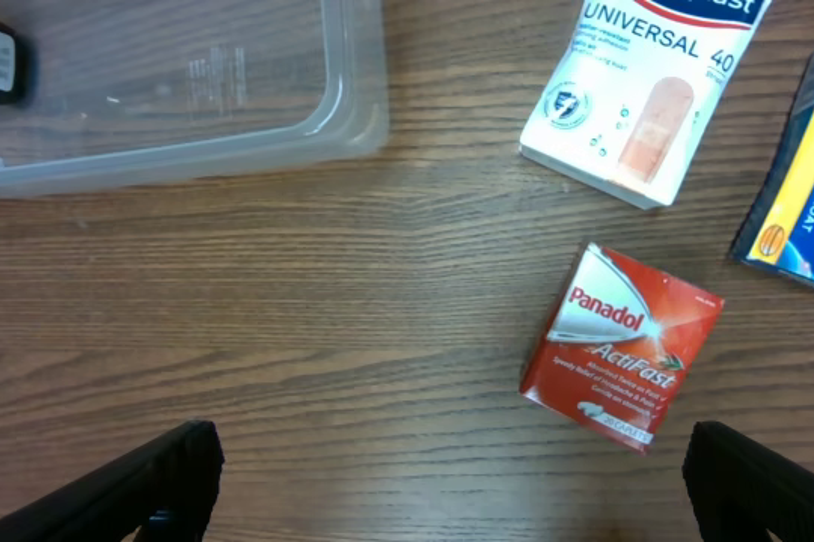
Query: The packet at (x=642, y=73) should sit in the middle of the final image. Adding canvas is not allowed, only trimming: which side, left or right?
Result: left
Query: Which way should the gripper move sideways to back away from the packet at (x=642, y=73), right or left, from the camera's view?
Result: left
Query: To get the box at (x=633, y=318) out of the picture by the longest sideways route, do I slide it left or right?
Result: left
